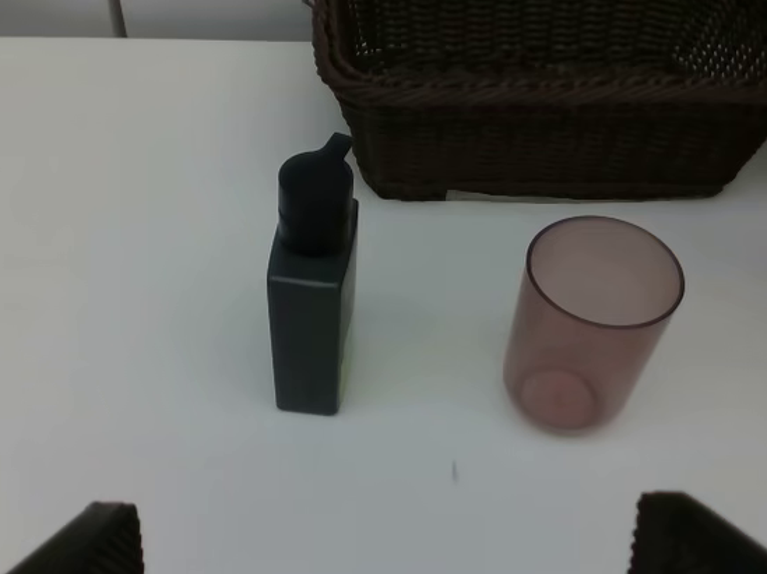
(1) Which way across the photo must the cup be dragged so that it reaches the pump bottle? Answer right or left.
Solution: left
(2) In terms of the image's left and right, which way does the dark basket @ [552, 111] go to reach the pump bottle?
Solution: left
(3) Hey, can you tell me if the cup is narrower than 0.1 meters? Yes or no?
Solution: yes
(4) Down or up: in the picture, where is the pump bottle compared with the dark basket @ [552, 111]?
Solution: down
